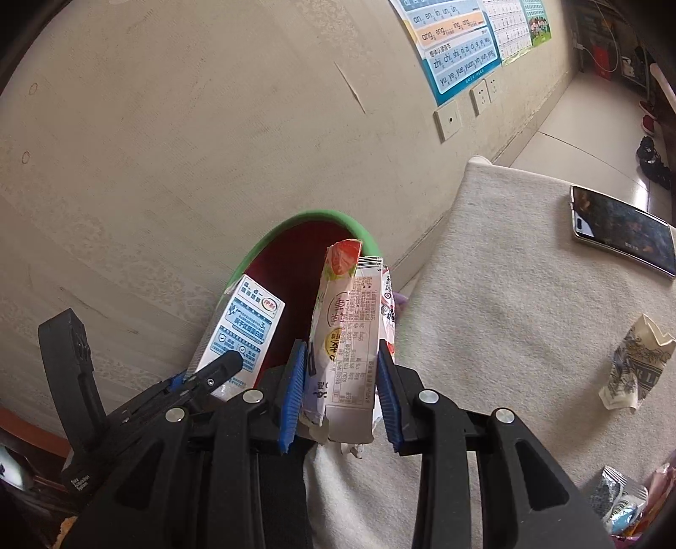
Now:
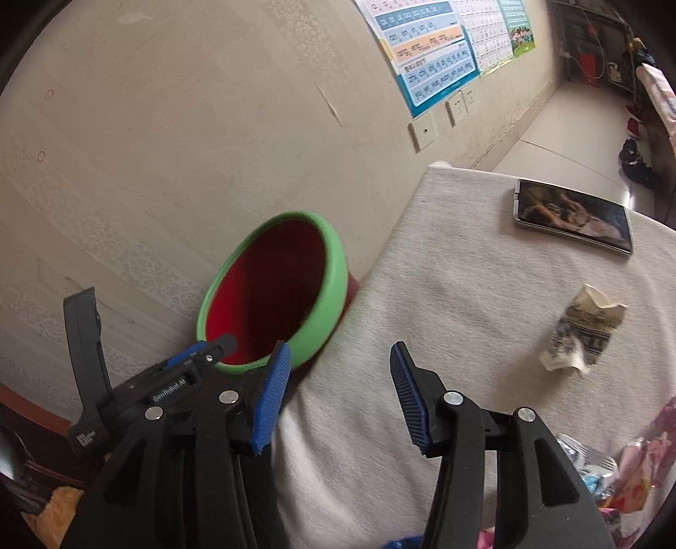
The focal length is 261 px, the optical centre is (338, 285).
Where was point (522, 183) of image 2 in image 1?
[574, 190]
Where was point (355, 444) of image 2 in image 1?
[402, 486]
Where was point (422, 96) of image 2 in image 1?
[447, 82]
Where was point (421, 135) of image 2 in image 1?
[446, 124]
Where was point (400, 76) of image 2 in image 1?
[425, 61]
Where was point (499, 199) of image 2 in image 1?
[553, 207]
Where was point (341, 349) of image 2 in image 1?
hidden
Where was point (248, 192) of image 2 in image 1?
[261, 186]
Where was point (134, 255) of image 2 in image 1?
[132, 261]
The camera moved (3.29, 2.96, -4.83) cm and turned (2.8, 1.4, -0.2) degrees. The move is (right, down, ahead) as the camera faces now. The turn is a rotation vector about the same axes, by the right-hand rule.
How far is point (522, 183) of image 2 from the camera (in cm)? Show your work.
In image 1: (574, 190)
Lens distortion: too large to triangulate
Depth ≈ 23.7 cm
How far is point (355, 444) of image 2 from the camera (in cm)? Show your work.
In image 1: (402, 486)
Lens distortion: too large to triangulate
Depth ≈ 20.2 cm
